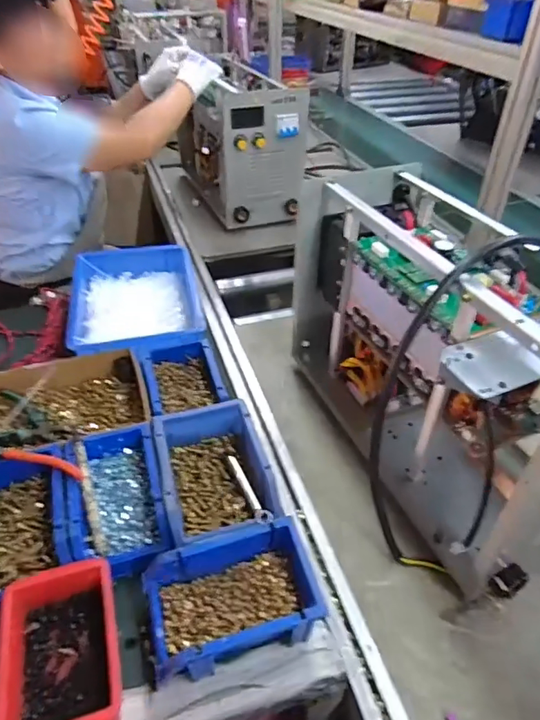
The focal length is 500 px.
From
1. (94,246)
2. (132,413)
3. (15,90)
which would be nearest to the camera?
(132,413)

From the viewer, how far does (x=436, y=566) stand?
1.882ft

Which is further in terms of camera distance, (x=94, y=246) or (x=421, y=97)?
(x=421, y=97)

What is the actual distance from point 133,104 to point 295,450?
39.79 inches

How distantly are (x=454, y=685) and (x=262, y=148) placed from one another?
1.039m

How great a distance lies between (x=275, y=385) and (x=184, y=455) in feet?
0.756

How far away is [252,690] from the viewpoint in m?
0.463

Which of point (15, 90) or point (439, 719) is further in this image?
point (15, 90)

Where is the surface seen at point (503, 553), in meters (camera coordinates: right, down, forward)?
(0.246, 0.203, 0.523)

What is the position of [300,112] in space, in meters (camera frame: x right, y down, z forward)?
(0.067, -0.554, 1.114)

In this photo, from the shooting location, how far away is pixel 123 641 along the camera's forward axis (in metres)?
0.493

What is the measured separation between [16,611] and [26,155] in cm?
89.3

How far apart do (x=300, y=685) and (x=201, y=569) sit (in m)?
0.142

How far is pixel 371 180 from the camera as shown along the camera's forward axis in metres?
0.726

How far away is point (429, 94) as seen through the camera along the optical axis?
245.6 centimetres

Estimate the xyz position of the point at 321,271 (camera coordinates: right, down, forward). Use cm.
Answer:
(7.7, -13.3, 74.8)

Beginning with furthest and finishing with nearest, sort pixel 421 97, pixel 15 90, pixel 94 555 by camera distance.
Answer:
pixel 421 97 → pixel 15 90 → pixel 94 555

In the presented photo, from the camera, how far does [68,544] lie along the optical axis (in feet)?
1.665

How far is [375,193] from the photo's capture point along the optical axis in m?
0.732

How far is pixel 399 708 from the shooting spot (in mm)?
477

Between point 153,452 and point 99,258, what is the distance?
53.8 cm

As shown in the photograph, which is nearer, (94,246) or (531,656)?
(531,656)

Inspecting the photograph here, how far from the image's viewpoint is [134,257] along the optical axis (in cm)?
100.0
